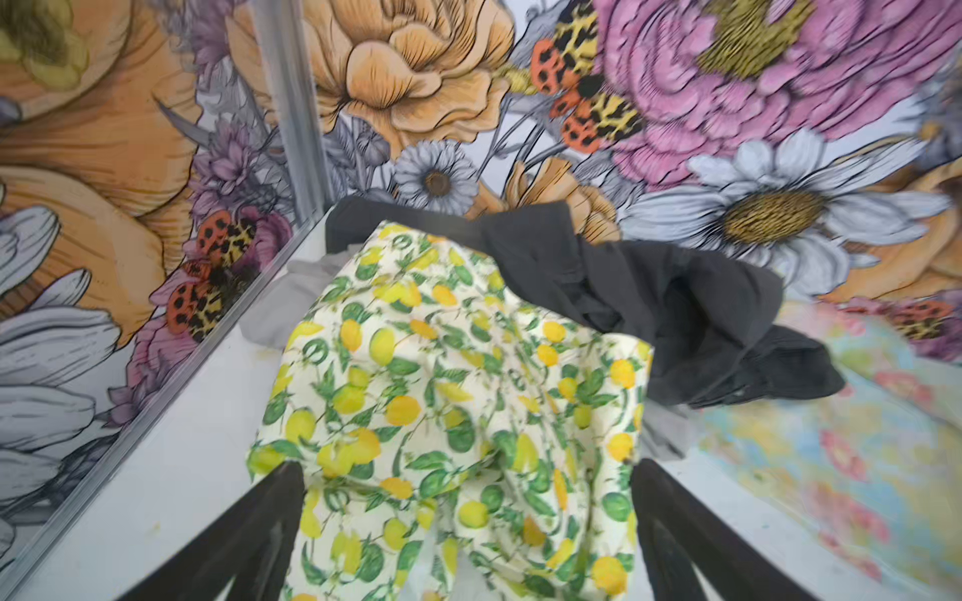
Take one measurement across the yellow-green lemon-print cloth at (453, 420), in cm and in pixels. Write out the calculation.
True size ≈ 26.3 cm
Edges: (267, 405), (635, 435)
Apparent size = √((635 − 267)² + (435 − 405)²) = 369 px
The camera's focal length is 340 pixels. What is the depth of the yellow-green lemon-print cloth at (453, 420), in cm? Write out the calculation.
Depth = focal length × true size / apparent size = 340 × 26.3 / 369 = 24.2 cm
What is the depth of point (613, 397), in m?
0.267
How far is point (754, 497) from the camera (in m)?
0.329
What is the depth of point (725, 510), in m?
0.319
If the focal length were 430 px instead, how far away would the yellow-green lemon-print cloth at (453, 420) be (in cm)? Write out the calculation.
Depth = focal length × true size / apparent size = 430 × 26.3 / 369 = 30.6 cm
